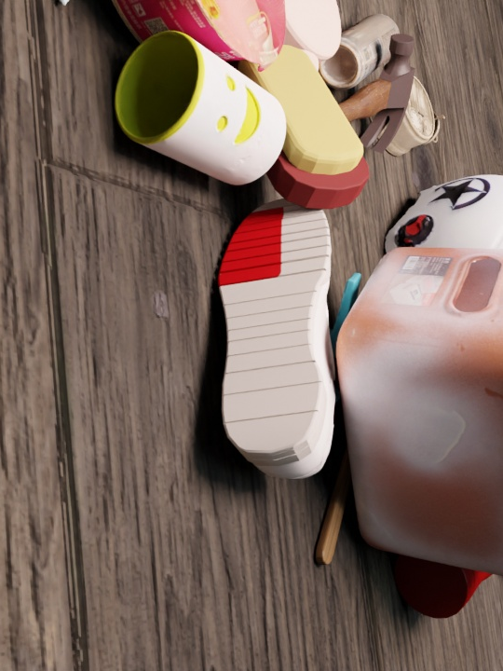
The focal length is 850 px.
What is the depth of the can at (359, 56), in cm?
94.0
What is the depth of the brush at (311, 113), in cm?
71.7
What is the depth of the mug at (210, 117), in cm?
64.3
